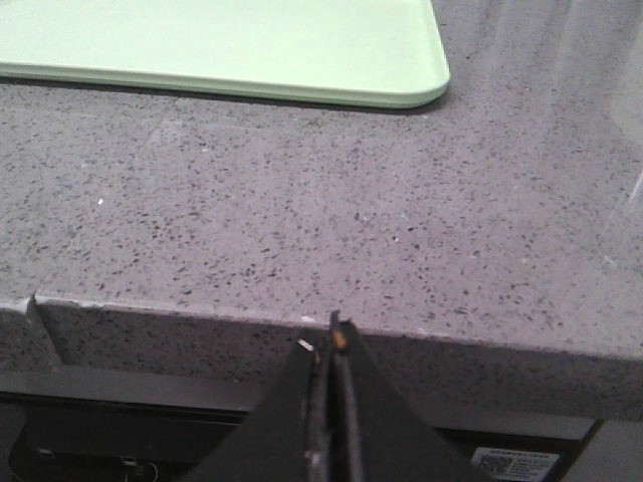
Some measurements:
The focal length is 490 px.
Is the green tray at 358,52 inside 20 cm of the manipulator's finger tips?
No.
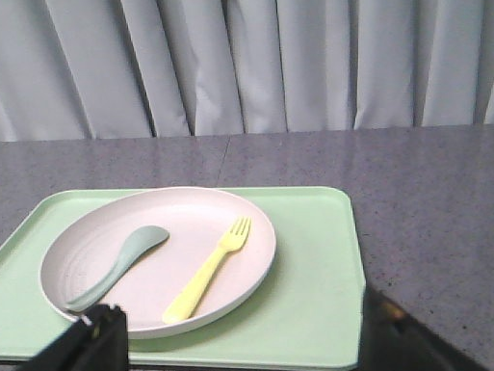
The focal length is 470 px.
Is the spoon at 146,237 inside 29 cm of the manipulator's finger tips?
No.
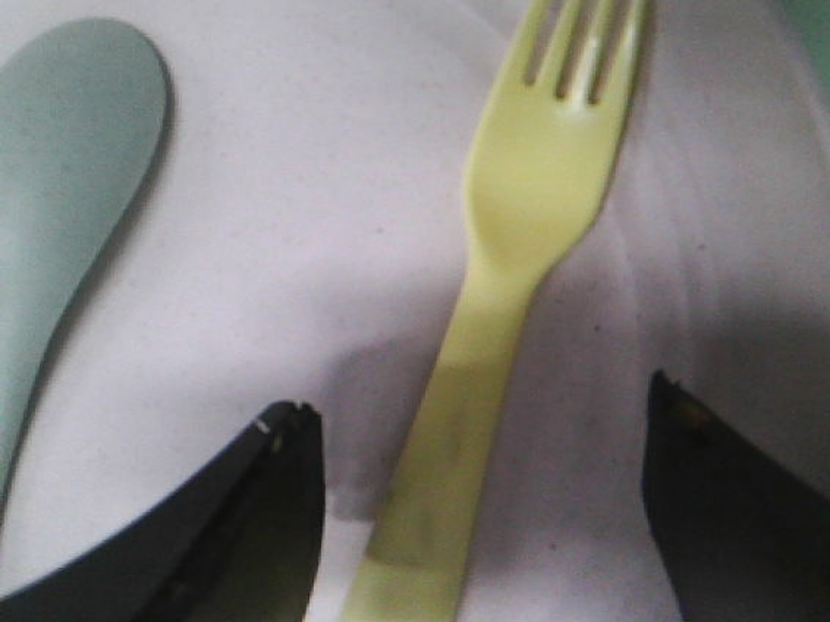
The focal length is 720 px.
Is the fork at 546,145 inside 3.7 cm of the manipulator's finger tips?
No.
